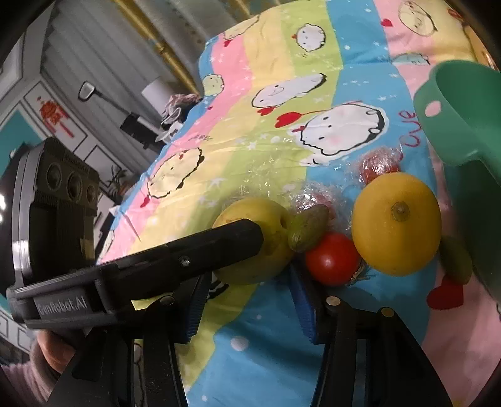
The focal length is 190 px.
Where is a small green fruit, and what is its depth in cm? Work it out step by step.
Pixel: (308, 228)
Opposite edges: (292, 219), (323, 235)
Size in pixels = √((323 - 292)² + (235 - 219)²) = 35 px
Real size ≈ 1.9 cm
Distance from the camera = focal length · real size / size in pixels = 190 · 1.9 / 35 = 10.3 cm
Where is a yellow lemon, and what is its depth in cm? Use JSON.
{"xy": [395, 224], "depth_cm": 6.0}
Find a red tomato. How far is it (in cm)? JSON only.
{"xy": [332, 258], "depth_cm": 9.2}
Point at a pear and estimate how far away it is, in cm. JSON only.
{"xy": [269, 219], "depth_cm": 10.6}
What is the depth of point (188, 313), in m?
0.071
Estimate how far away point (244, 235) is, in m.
0.088
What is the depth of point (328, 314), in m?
0.068
